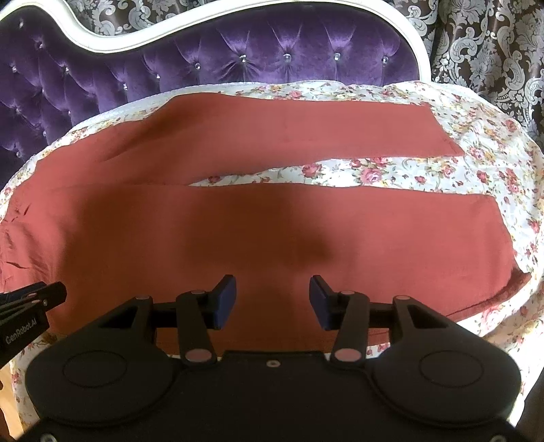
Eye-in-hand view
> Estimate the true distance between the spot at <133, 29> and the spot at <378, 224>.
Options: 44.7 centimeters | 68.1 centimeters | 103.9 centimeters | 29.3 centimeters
68.1 centimeters
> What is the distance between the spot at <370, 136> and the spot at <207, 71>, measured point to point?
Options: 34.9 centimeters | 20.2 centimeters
34.9 centimeters
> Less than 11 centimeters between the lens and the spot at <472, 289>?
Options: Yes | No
No
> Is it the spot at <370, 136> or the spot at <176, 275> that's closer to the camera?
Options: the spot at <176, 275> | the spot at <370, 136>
the spot at <176, 275>
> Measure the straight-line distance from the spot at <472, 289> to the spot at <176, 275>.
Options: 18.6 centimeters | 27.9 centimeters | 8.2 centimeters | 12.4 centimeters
27.9 centimeters
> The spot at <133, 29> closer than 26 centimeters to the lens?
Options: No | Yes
No
